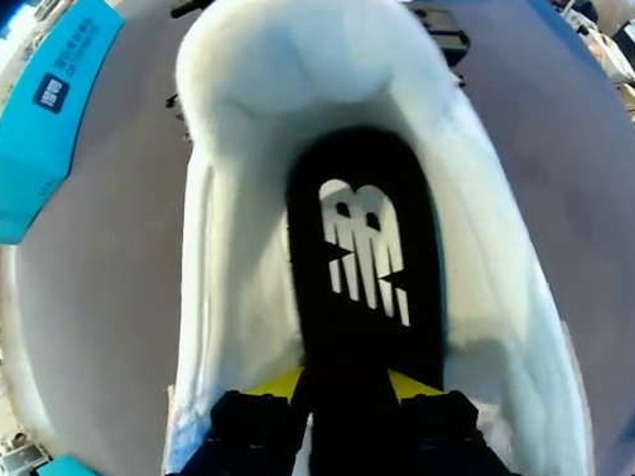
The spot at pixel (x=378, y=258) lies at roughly 10 centimeters from the camera.
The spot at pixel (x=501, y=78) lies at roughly 14 centimeters from the camera.
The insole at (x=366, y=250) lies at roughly 10 centimeters from the camera.
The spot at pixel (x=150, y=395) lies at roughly 16 centimeters from the camera.
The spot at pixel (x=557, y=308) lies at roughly 11 centimeters from the camera.
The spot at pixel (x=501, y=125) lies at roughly 13 centimeters from the camera.
